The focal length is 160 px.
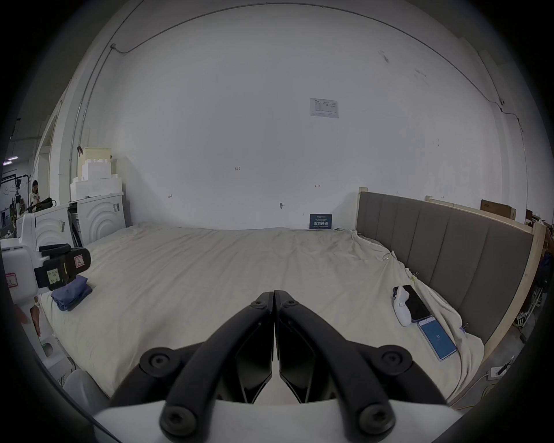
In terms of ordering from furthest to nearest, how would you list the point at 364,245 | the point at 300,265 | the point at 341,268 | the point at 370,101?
1. the point at 370,101
2. the point at 364,245
3. the point at 300,265
4. the point at 341,268

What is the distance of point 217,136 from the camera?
1.127 meters

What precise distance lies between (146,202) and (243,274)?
4.542 feet

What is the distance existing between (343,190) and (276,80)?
41.57 inches

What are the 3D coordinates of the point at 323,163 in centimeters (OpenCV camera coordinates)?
(34.6, -43.8, 115.4)

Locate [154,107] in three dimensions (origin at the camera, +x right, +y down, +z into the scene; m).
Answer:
(-1.205, -1.122, 1.042)

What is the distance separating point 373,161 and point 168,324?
5.055ft

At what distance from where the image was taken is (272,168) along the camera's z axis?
1.179 metres

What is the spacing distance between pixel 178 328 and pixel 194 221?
1109mm

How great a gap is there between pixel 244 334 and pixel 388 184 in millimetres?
1500

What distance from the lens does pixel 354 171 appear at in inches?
45.46

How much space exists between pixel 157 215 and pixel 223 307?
1.351 m

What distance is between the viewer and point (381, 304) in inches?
15.41

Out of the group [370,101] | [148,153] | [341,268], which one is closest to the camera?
[341,268]

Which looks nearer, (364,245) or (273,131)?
(364,245)

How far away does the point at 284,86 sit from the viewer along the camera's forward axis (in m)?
1.010

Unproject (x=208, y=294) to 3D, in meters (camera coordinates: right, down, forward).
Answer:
(-0.222, 0.233, 0.464)

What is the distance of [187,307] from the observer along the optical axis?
394 millimetres

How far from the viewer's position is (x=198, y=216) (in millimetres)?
1279

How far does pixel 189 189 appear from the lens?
1232 millimetres

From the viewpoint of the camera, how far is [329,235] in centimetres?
103.6

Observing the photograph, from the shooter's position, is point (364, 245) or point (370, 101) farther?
point (370, 101)

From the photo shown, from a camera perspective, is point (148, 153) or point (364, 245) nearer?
point (364, 245)
